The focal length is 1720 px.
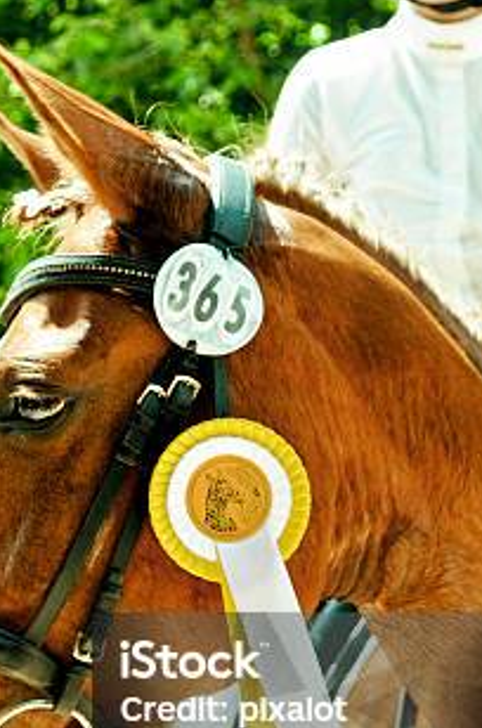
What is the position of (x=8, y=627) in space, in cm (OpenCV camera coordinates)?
(-28, 31, 203)

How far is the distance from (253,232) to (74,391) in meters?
0.34

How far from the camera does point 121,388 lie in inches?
81.6

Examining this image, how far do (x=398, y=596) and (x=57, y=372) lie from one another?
1.82 ft

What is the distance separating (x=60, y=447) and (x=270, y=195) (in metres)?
0.51

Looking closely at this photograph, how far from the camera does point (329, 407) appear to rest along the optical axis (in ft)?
7.10

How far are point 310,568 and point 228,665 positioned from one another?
0.53ft

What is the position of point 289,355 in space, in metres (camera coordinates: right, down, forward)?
(0.06, -0.01, 2.15)

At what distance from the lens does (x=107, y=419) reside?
6.75ft

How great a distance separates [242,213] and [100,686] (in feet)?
2.01

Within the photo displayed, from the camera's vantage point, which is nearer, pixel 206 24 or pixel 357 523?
pixel 357 523

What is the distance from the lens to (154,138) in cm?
221

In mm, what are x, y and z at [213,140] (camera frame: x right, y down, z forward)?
(-98, -797, 6197)

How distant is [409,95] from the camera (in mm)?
3243

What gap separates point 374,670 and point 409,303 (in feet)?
2.18

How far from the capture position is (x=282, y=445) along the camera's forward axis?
209 centimetres

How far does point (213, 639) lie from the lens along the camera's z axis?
7.08 ft

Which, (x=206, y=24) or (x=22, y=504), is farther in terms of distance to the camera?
(x=206, y=24)

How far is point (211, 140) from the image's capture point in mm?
6181

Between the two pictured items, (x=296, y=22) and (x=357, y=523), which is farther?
(x=296, y=22)

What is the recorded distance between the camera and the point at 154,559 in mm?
2097
